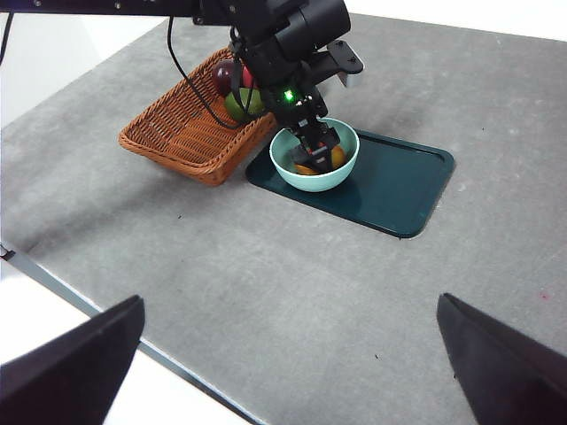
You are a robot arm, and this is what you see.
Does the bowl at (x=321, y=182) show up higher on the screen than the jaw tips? yes
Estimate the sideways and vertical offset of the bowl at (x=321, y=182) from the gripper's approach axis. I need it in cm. 3.9 cm to the right, 7.9 cm down
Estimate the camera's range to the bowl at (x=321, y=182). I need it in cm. ~51.4 cm
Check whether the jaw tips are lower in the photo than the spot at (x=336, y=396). no
